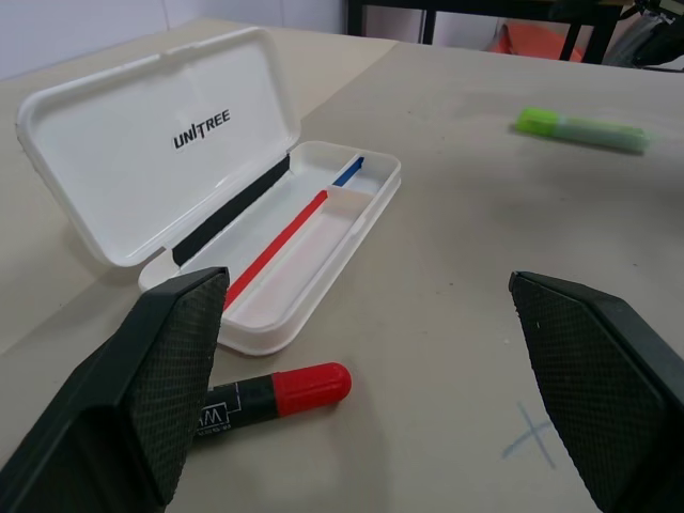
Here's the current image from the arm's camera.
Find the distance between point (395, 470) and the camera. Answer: 16 centimeters.
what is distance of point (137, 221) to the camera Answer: 23 centimeters.
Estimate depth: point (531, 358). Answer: 9 centimeters.
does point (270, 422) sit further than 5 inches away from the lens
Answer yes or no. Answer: Yes.
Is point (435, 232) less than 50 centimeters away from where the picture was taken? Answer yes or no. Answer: Yes.
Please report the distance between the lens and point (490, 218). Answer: 29 centimeters.
